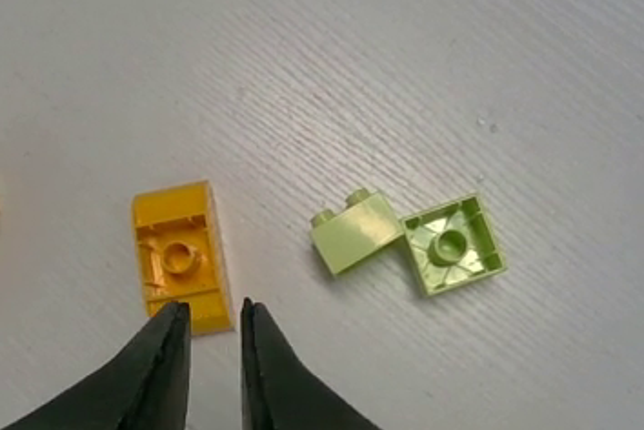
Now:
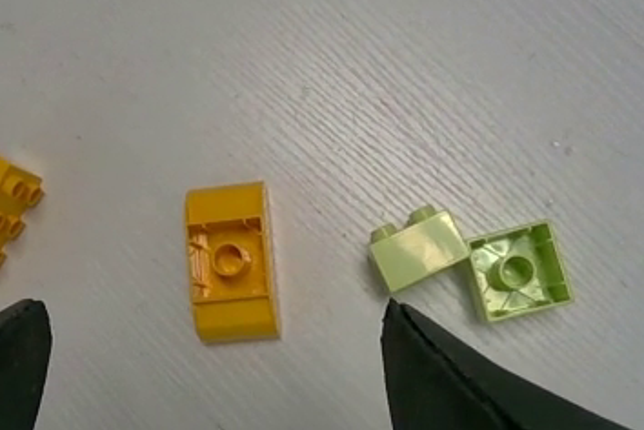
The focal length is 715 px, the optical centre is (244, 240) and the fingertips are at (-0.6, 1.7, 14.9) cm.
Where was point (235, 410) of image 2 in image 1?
[199, 405]
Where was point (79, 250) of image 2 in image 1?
[35, 262]
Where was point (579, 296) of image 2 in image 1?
[514, 264]
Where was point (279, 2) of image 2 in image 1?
[210, 10]
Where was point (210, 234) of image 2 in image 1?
[158, 234]
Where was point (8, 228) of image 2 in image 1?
out of view
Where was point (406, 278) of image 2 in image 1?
[347, 261]
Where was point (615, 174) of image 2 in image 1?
[540, 146]
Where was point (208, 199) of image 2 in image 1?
[154, 201]
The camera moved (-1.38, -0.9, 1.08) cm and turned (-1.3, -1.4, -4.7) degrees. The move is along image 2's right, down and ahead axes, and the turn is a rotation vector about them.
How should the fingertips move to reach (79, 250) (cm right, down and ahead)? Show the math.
Match in image 1: (35, 262)
Lens distortion: small
Corrected for the turn = (35, 262) rotated by (1.3, 1.4, 4.7) degrees = (53, 229)
Disparity in x = 53 - 79 = -26 px
Pixels from centre = 53 - 244 = -191 px
Depth = (focal length × move right - pixels from centre × move ahead) / disparity = (715 × (-1.38) - (-191) × 1.08) / (-26) = (-986.7 - (-206.28)) / (-26) = -780.42 / (-26) = 30.0 cm
Right of the camera = (x - centre x) × depth / focal length = (79 - 244) × 30.0 / 715 = -6.9 cm
Down from the camera = (y - centre y) × depth / focal length = (250 - 240) × 30.0 / 715 = 0.4 cm
From the fingertips = (right, down, depth) - fingertips = (-6.9, 0.4, 30.0) - (-0.6, 1.7, 14.9) = (-6.3, -1.3, 15.1) cm
Between the fingers? no
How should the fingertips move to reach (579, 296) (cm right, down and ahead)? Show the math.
Match in image 1: (514, 264)
Lens distortion: small
Corrected for the turn = (514, 264) rotated by (1.3, 1.4, 4.7) degrees = (532, 271)
Disparity in x = 532 - 579 = -47 px
Pixels from centre = 532 - 244 = 288 px
Depth = (focal length × move right - pixels from centre × move ahead) / disparity = (715 × (-1.38) - 288 × 1.08) / (-47) = (-986.7 - 311.04) / (-47) = -1297.74 / (-47) = 27.6 cm
Right of the camera = (x - centre x) × depth / focal length = (579 - 244) × 27.6 / 715 = 12.9 cm
Down from the camera = (y - centre y) × depth / focal length = (296 - 240) × 27.6 / 715 = 2.2 cm
From the fingertips = (right, down, depth) - fingertips = (12.9, 2.2, 27.6) - (-0.6, 1.7, 14.9) = (13.5, 0.5, 12.7) cm
Between the fingers? no
